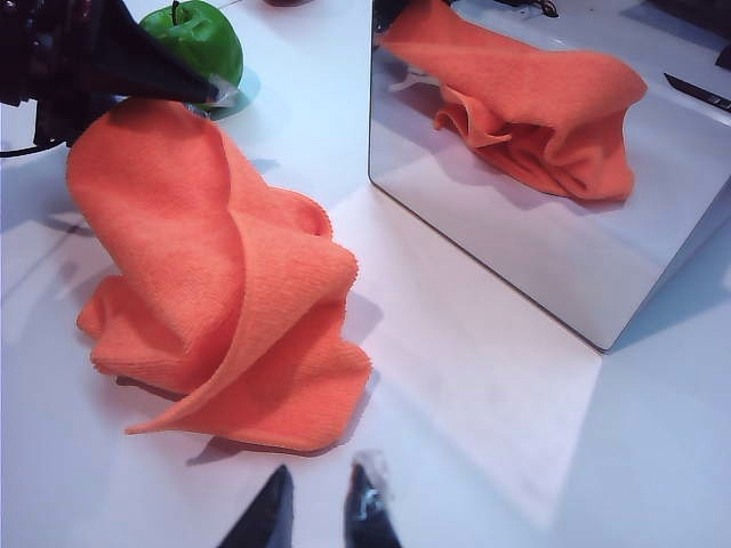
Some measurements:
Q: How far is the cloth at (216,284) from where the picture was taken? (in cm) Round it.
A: 24 cm.
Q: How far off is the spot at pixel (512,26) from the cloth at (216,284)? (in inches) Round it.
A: Approximately 7 in.
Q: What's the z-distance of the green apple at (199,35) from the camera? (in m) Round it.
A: 0.38 m, roughly.
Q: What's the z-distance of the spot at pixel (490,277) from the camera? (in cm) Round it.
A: Close to 32 cm.
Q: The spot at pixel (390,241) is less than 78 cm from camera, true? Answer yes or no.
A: yes
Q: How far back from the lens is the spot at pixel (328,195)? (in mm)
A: Looks like 371 mm.
